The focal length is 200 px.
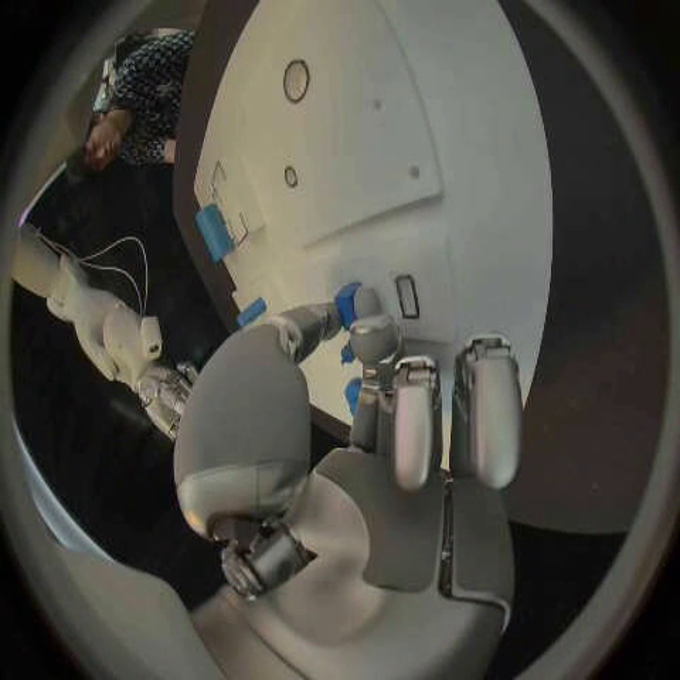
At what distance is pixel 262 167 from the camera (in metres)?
0.123

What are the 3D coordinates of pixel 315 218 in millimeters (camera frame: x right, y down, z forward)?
(-18, -65, 119)

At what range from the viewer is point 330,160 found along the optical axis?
90mm

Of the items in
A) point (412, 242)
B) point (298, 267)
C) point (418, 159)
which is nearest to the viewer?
point (418, 159)

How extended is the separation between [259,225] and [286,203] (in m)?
0.047

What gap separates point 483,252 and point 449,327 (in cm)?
4.0

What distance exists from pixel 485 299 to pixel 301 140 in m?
0.130

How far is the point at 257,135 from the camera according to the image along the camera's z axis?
0.107m

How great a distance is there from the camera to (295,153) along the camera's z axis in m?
0.100

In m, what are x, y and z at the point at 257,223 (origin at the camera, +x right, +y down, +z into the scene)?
(-0.080, -0.088, 0.158)

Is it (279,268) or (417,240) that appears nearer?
(417,240)

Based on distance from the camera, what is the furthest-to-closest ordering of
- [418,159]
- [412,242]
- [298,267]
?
[298,267]
[412,242]
[418,159]

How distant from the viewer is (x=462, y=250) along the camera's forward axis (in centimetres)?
7.9

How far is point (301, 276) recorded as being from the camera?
0.553ft

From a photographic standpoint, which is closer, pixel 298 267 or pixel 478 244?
pixel 478 244

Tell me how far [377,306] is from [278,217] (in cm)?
10.2

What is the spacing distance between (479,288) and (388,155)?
0.069 metres

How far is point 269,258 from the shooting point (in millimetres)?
187

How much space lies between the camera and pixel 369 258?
0.370 feet

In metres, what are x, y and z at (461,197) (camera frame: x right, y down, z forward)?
(0.054, -0.051, 0.068)

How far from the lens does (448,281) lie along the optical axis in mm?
90

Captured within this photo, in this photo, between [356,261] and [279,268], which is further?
[279,268]

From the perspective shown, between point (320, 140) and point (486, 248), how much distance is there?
0.325 ft
